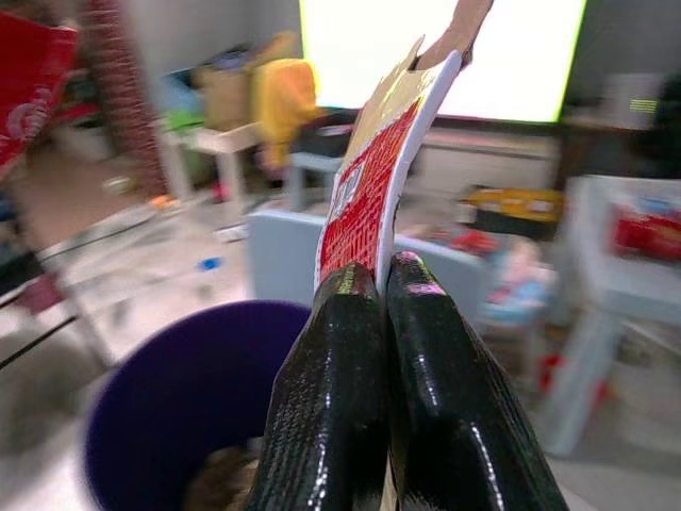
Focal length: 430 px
Question: At what distance from the camera does point (671, 229) appear? Roughly is fine.
Answer: About 30 in.

Question: Please report the distance between the lens and point (654, 441). Roughly is fine.
Answer: About 37 in.

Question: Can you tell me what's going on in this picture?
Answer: A gripper is pinching a torn piece of printed card in a cluttered room, with a round bin, small tables and a bright screen in view.

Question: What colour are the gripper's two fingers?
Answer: Glossy black

Question: Hey, which is nearer the camera, point (661, 232) or the carton at (378, 171)?
Answer: The carton at (378, 171).

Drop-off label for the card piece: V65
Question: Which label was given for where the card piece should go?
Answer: The card piece should go to V65.

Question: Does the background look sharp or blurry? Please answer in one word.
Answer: Blurry

